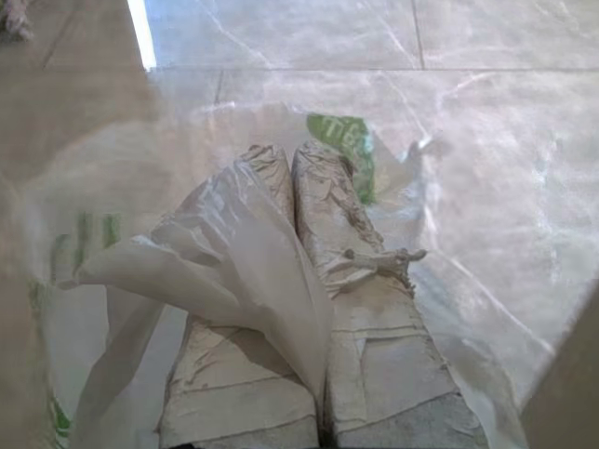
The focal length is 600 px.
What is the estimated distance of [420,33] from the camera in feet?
4.319

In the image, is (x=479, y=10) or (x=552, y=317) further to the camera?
(x=479, y=10)

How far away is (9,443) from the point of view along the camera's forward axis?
728mm

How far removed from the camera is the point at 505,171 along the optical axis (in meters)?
1.042

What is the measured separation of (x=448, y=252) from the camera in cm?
93.2

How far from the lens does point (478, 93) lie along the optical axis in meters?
1.183

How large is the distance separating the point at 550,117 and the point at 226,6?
30.17 inches

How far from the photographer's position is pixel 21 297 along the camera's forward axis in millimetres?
871

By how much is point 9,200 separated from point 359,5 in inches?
35.38

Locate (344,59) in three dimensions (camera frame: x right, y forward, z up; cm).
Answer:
(8.9, 125.9, 34.7)

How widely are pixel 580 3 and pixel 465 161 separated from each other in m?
0.617

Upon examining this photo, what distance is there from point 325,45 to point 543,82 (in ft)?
1.454

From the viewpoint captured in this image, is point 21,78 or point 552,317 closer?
point 552,317

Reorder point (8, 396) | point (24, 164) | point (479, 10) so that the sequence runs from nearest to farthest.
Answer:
point (8, 396)
point (24, 164)
point (479, 10)

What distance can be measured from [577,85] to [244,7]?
0.740 m

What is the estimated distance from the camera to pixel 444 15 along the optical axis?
1366mm

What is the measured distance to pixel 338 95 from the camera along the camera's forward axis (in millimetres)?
1183

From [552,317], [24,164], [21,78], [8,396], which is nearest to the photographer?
[8,396]

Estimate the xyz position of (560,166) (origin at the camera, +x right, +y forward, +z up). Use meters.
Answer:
(0.434, 1.052, 0.099)

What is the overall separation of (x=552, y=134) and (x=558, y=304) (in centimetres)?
36.8

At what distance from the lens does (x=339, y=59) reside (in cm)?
126.4

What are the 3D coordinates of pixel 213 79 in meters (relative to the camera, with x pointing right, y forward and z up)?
(-0.183, 1.221, 0.303)
